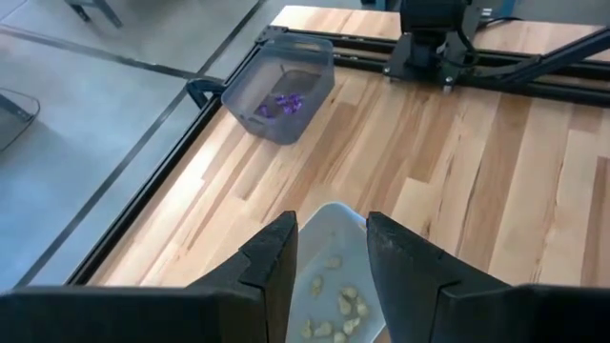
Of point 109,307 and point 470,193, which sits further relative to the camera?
point 470,193

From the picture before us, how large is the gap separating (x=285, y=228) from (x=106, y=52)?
3.386 metres

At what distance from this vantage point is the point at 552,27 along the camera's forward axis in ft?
1.805

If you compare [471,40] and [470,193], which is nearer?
[470,193]

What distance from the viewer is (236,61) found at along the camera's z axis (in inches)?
86.67

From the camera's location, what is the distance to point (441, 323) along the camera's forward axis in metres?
0.060

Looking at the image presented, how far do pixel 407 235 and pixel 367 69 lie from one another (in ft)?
1.874

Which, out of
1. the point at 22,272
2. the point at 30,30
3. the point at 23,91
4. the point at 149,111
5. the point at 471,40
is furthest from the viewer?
the point at 30,30

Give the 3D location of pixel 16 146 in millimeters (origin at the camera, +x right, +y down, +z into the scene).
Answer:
(-2191, -210, 2307)

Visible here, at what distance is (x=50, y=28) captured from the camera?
130.15 inches

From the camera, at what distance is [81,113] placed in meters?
2.333

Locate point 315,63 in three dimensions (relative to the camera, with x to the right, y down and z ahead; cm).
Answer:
(1.8, -21.9, 61.1)

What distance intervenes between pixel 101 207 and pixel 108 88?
1166mm

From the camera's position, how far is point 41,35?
128.05 inches

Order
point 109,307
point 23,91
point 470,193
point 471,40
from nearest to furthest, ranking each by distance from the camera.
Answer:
point 109,307
point 470,193
point 471,40
point 23,91

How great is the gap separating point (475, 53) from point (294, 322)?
0.511 metres

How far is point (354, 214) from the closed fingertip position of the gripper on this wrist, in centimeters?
26.9

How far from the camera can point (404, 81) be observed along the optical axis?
0.566m

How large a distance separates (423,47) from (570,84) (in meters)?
0.223

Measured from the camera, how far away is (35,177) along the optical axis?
206.6cm

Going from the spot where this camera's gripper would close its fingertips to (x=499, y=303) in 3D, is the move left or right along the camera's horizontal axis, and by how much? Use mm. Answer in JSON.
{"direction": "right", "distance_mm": 18}

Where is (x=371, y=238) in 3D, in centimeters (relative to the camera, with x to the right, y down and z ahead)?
(2.0, 2.1, 9.8)

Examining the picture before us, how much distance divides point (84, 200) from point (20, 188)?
2.029 ft

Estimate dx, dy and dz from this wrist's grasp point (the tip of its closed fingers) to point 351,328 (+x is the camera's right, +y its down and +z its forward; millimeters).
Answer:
(44, 169, 264)

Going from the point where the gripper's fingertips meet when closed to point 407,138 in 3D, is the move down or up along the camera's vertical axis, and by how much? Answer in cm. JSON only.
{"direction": "up", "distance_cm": 7.7}

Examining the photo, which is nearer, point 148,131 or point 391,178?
point 391,178

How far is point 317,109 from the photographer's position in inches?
22.74
